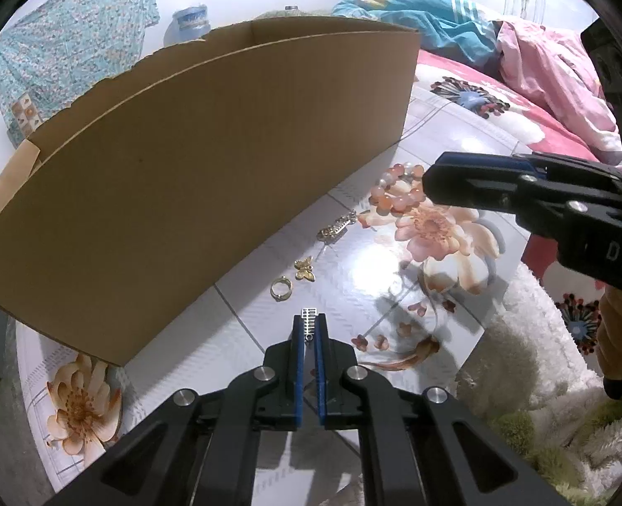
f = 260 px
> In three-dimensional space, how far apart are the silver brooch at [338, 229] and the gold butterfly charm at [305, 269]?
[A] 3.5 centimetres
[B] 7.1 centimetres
A
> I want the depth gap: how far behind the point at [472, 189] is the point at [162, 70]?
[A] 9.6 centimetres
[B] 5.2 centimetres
A
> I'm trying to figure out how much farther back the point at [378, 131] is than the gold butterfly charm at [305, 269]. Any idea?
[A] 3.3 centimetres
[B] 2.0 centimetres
A
